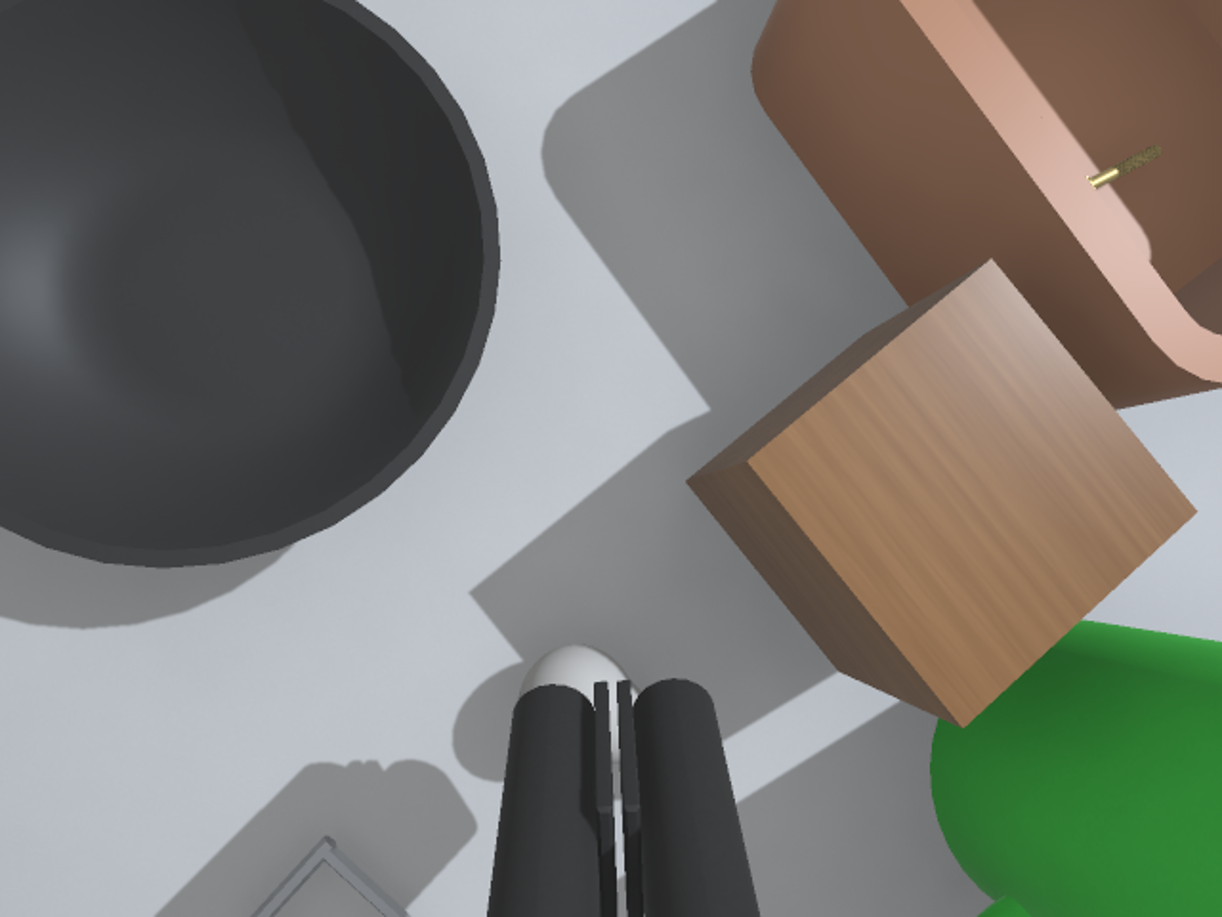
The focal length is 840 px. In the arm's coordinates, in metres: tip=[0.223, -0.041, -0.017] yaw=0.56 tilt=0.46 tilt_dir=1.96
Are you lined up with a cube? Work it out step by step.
Cube: pixel (944, 499)
Going straight down, the gripper lands at: (601, 708)
Gap right in the image ≈ 0.053 m
Gap up in the image ≈ 0.035 m
Image right, in the arm's axes = (cos(yaw), sin(yaw)) = (cos(0.56), sin(0.56)) = (0.847, 0.531)
Image up, in the arm's axes = (-sin(yaw), cos(yaw)) = (-0.531, 0.847)
Move = gap right × image right + gap up × image up = 0.053 × (0.847, 0.531) + 0.035 × (-0.531, 0.847) = (0.026, 0.058) m
Target = tip + move = (0.223, -0.041) + (0.026, 0.058) = (0.249, 0.017) m
Length of the move = √(0.026² + 0.058²) = 0.064 m
Lined up (within 0.02 m)? 0.064 ≥ 0.02, so no
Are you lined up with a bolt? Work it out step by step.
Bolt: pixel (1125, 167)
Going straight down, the gripper lands at: (601, 708)
Gap right in the image ≈ 0.125 m
Gap up in the image ≈ 0.108 m
Image right, in the arm's axes = (cos(yaw), sin(yaw)) = (cos(0.56), sin(0.56)) = (0.847, 0.531)
Image up, in the arm's axes = (-sin(yaw), cos(yaw)) = (-0.531, 0.847)
Move = gap right × image right + gap up × image up = 0.125 × (0.847, 0.531) + 0.108 × (-0.531, 0.847) = (0.049, 0.158) m
Target = tip + move = (0.223, -0.041) + (0.049, 0.158) = (0.272, 0.117) m
Length of the move = √(0.049² + 0.158²) = 0.165 m
Lined up (within 0.02 m)? 0.165 ≥ 0.02, so no
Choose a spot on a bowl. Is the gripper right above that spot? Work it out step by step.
Bowl: pixel (226, 272)
Going straight down, the gripper lands at: (601, 708)
Gap right in the image ≈ -0.071 m
Gap up in the image ≈ 0.088 m
Image right, in the arm's axes = (cos(yaw), sin(yaw)) = (cos(0.56), sin(0.56)) = (0.847, 0.531)
Image up, in the arm's axes = (-sin(yaw), cos(yaw)) = (-0.531, 0.847)
Move = gap right × image right + gap up × image up = -0.071 × (0.847, 0.531) + 0.088 × (-0.531, 0.847) = (-0.107, 0.037) m
Target = tip + move = (0.223, -0.041) + (-0.107, 0.037) = (0.116, -0.004) m
Length of the move = √((-0.107)² + 0.037²) = 0.113 m
Lined up (within 0.02 m)? 0.113 ≥ 0.02, so no
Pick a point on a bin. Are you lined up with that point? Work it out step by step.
Bin: pixel (1003, 178)
Going straight down, the gripper lands at: (601, 708)
Gap right in the image ≈ 0.070 m
Gap up in the image ≈ 0.089 m
Image right, in the arm's axes = (cos(yaw), sin(yaw)) = (cos(0.56), sin(0.56)) = (0.847, 0.531)
Image up, in the arm's axes = (-sin(yaw), cos(yaw)) = (-0.531, 0.847)
Move = gap right × image right + gap up × image up = 0.070 × (0.847, 0.531) + 0.089 × (-0.531, 0.847) = (0.012, 0.113) m
Target = tip + move = (0.223, -0.041) + (0.012, 0.113) = (0.235, 0.072) m
Length of the move = √(0.012² + 0.113²) = 0.114 m
Lined up (within 0.02 m)? 0.114 ≥ 0.02, so no
